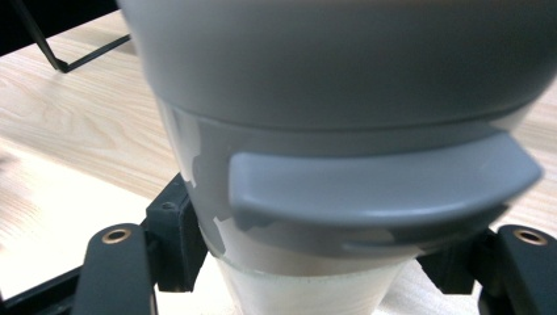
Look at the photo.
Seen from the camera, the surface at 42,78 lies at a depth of 35.3 cm.
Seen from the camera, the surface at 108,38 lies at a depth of 43.1 cm.
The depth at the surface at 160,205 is 7.5 cm.
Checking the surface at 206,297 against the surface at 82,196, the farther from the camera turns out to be the surface at 82,196.
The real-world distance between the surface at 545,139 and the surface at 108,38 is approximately 54.9 cm.
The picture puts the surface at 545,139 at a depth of 24.7 cm.
